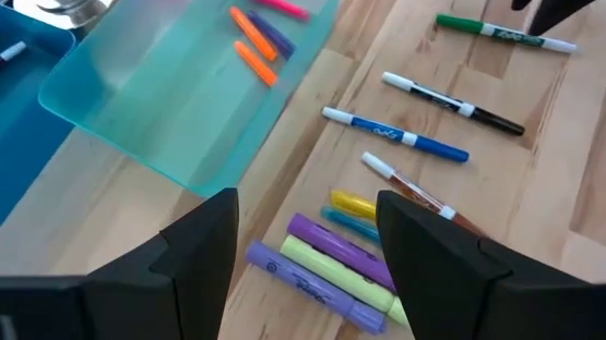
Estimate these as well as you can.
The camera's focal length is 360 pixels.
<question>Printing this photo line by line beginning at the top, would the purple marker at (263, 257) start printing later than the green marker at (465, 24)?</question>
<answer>Yes</answer>
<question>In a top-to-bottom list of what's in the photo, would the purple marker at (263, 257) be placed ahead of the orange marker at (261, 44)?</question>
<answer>No</answer>
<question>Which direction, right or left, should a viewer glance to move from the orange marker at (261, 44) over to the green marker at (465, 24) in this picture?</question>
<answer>Right</answer>
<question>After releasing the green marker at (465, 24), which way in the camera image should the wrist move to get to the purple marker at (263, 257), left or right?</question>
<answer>Left</answer>
